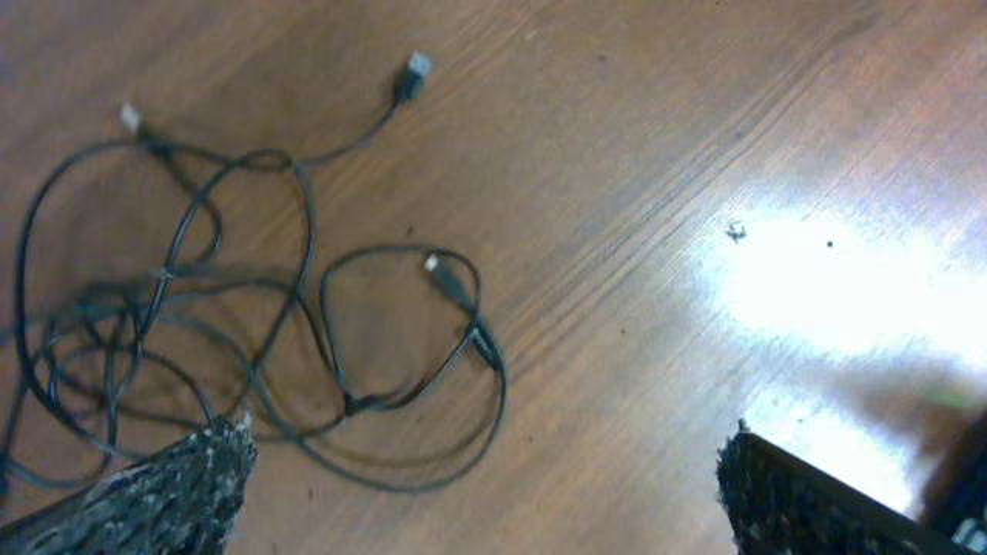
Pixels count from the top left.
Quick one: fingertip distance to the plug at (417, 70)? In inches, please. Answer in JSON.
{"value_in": 11.5}

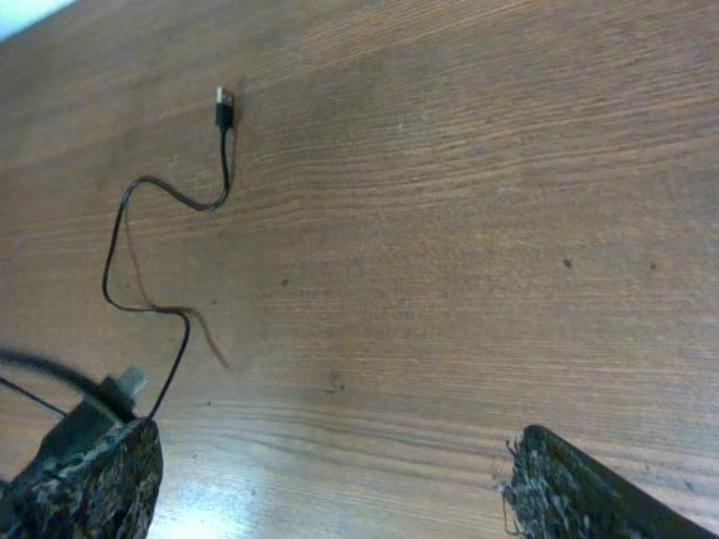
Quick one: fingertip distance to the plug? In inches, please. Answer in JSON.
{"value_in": 13.5}

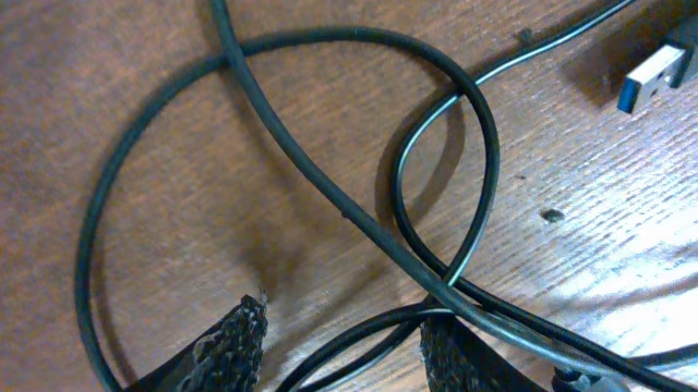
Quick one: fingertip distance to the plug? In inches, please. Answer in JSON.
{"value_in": 4.1}

